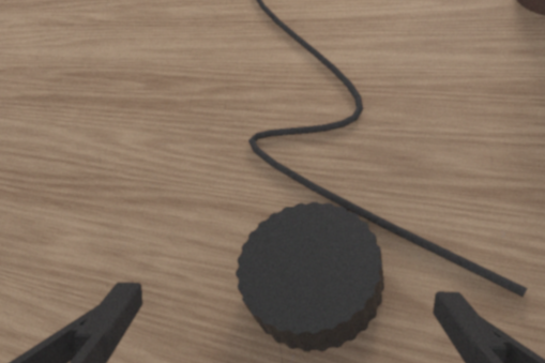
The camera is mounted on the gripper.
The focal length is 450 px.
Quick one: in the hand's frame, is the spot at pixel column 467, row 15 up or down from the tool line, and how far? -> Up 9.7 centimetres.
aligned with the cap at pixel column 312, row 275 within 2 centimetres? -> Yep.
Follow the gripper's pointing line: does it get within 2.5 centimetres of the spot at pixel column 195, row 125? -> Nope.
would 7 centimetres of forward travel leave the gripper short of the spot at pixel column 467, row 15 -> Yep.
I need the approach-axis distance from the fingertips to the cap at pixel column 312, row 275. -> 2.1 centimetres.
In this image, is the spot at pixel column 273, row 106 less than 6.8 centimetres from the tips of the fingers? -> Nope.
